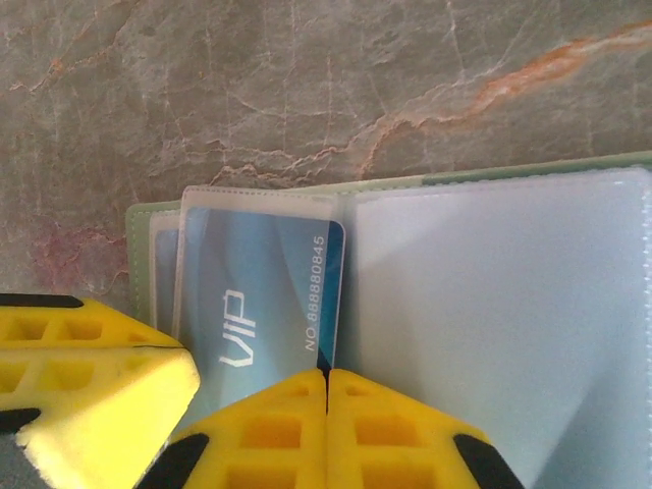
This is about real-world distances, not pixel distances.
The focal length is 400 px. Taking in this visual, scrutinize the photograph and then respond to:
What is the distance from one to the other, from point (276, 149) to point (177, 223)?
0.139 feet

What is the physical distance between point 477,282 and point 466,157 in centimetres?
2.7

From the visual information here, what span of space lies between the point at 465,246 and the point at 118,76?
0.146 metres

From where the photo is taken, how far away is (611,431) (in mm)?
71

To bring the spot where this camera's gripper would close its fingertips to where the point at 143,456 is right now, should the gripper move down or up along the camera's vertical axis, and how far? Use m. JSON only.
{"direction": "down", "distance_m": 0.017}

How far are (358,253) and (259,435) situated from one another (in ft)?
0.147

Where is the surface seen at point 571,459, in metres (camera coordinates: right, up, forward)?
(0.045, -0.041, 0.074)

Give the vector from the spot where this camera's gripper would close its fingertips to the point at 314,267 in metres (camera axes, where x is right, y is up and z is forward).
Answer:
(-0.004, 0.029, 0.003)

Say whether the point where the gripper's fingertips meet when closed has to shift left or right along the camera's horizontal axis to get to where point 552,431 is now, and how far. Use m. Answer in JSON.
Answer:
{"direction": "right", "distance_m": 0.042}

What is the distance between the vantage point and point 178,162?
0.135 m

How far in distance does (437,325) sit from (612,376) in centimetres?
3.2

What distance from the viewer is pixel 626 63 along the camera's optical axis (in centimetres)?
7.1

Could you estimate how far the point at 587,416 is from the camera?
0.073m

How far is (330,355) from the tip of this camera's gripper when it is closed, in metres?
0.008

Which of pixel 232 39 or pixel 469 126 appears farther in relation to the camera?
pixel 232 39

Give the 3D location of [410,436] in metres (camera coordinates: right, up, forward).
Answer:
(0.014, -0.035, 0.070)

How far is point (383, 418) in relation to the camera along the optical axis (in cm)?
7.1

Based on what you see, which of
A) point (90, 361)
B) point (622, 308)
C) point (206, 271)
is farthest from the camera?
point (206, 271)

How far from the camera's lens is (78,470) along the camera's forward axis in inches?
3.25

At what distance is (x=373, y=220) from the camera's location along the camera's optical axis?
9.4 cm

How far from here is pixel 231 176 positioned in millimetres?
122

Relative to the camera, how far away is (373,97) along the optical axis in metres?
0.097

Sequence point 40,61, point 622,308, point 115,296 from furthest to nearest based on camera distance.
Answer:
point 40,61, point 115,296, point 622,308

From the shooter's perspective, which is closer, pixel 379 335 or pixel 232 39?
pixel 379 335

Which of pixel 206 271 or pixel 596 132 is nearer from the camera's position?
pixel 596 132

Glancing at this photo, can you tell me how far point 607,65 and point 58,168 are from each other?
20.4 cm

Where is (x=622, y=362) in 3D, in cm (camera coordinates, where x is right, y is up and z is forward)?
(5.2, -2.2, 7.0)
